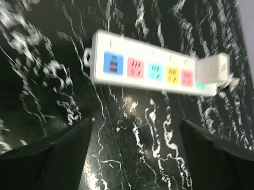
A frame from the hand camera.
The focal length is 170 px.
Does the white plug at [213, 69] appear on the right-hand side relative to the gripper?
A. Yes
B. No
A
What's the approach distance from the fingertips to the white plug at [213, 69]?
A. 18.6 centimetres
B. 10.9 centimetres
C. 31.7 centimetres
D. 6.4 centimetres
A
